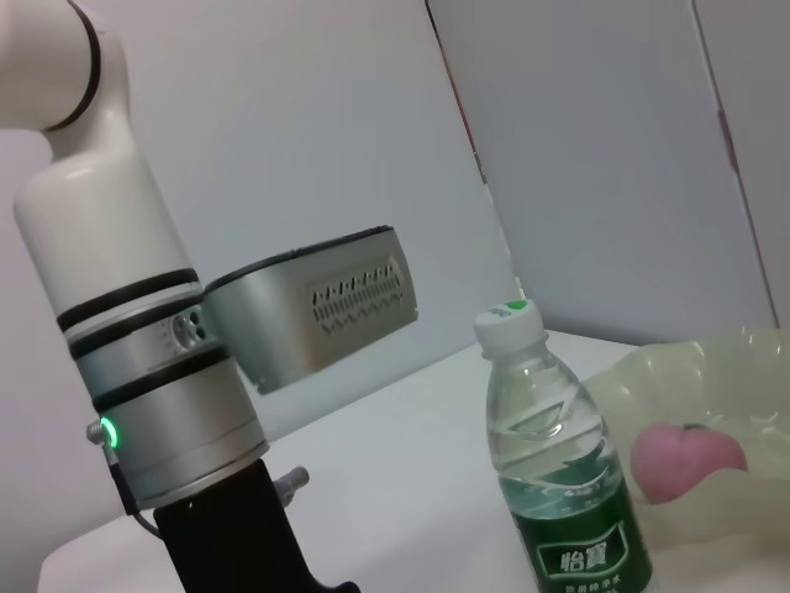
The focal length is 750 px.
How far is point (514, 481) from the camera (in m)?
0.363
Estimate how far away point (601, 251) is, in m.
0.764
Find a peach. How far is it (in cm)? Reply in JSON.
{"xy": [688, 461], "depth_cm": 43.9}
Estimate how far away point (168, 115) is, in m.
0.803
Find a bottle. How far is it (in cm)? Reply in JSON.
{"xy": [562, 483], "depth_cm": 35.2}
